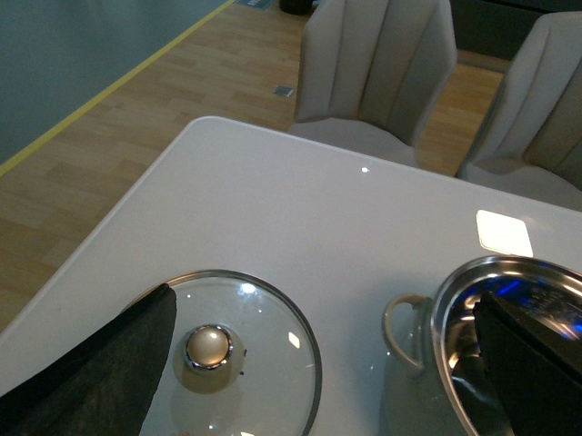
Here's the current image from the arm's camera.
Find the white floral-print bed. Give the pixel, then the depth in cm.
not found
